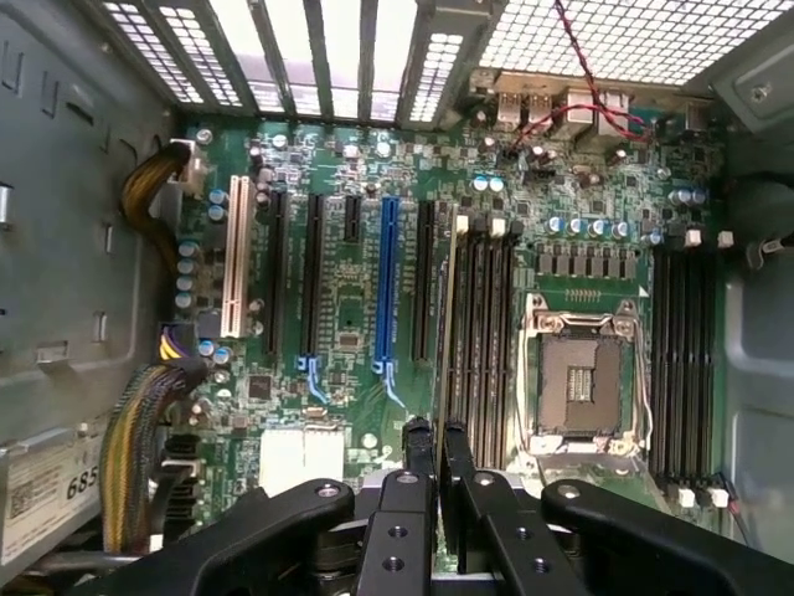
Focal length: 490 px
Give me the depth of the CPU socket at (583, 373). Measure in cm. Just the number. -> 28.4
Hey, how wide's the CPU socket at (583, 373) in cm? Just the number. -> 4.7
